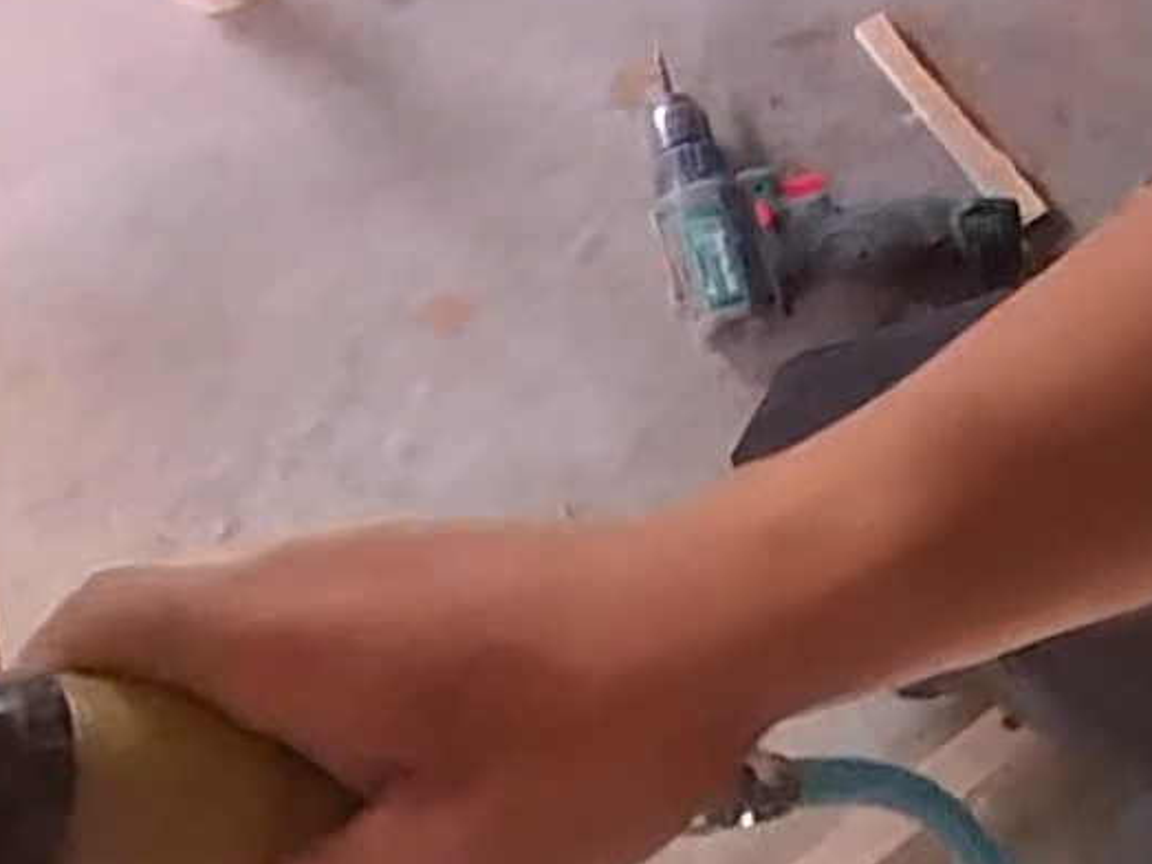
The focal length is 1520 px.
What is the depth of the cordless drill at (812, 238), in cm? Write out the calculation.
Edge pixels: (646, 116), (1020, 273)
Physical size ~ 23.8 cm
Size in pixels = sqrt((1020 - 646)**2 + (273 - 116)**2) = 406 px
Distance = focal length * physical size / size in pixels = 1520 * 23.8 / 406 = 89.1 cm
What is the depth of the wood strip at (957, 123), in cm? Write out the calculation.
Edge pixels: (862, 22), (1035, 221)
Physical size ~ 15.9 cm
Size in pixels = sqrt((1035 - 862)**2 + (221 - 22)**2) = 264 px
Distance = focal length * physical size / size in pixels = 1520 * 15.9 / 264 = 91.5 cm
